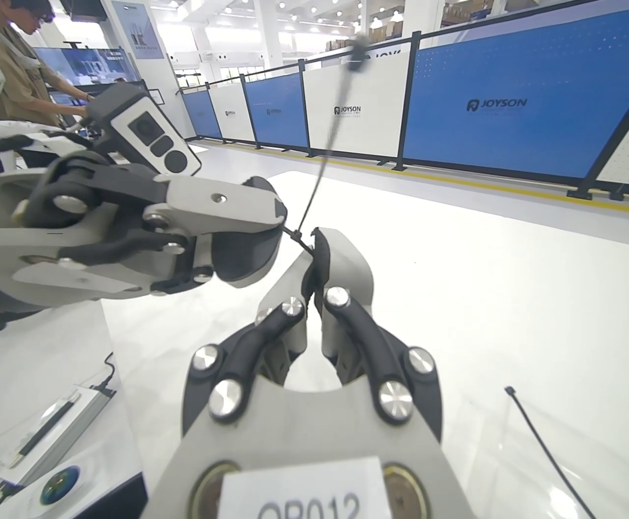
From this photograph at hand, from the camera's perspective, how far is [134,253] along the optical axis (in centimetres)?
9.3

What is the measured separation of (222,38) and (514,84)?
203.71 inches

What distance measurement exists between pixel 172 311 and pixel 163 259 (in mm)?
237

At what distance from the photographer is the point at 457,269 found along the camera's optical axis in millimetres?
319

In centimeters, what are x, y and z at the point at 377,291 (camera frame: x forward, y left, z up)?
(30.1, -6.9, -6.5)

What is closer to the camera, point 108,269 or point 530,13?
point 108,269

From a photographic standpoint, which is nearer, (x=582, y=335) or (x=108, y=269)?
(x=108, y=269)

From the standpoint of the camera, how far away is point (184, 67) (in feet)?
13.219

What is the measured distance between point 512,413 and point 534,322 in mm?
112

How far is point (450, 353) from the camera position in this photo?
0.225 metres

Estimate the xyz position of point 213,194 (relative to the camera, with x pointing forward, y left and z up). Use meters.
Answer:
(0.096, 0.050, 0.021)

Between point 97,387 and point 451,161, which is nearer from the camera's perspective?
point 97,387

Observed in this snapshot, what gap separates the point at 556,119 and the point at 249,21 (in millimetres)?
5376

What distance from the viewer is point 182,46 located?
402.5 cm

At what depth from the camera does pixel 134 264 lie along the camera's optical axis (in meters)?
0.108

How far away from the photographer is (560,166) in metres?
1.430

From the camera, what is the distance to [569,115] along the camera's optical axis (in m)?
1.301
